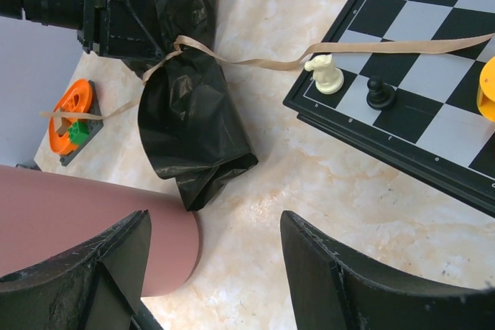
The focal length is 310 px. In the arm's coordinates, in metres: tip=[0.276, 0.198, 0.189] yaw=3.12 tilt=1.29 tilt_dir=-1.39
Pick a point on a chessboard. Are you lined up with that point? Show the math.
Chessboard: at (431, 136)
Going straight down, the gripper lands at: (326, 252)
Offset right in the image ≈ 0.099 m
Offset up in the image ≈ 0.071 m
Image right, in the arm's axes = (cos(yaw), sin(yaw)) = (cos(3.12), sin(3.12)) = (-1.000, 0.022)
Image up, in the arm's axes = (-sin(yaw), cos(yaw)) = (-0.022, -1.000)
Move = offset right × image right + offset up × image up = 0.099 × (-1.000, 0.022) + 0.071 × (-0.022, -1.000) = (-0.101, -0.069) m
Target = tip + move = (0.276, 0.198) + (-0.101, -0.069) = (0.175, 0.129) m
Length of the move = √((-0.101)² + (-0.069)²) = 0.122 m
Lined up (within 0.02 m)? 0.122 ≥ 0.02, so no
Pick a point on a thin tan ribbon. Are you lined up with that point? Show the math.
Thin tan ribbon: at (440, 46)
Going straight down, the gripper lands at: (326, 252)
Offset right in the image ≈ 0.119 m
Offset up in the image ≈ 0.140 m
Image right, in the arm's axes = (cos(yaw), sin(yaw)) = (cos(3.12), sin(3.12)) = (-1.000, 0.022)
Image up, in the arm's axes = (-sin(yaw), cos(yaw)) = (-0.022, -1.000)
Move = offset right × image right + offset up × image up = 0.119 × (-1.000, 0.022) + 0.140 × (-0.022, -1.000) = (-0.122, -0.137) m
Target = tip + move = (0.276, 0.198) + (-0.122, -0.137) = (0.154, 0.061) m
Length of the move = √((-0.122)² + (-0.137)²) = 0.183 m
Lined up (within 0.02 m)? 0.183 ≥ 0.02, so no
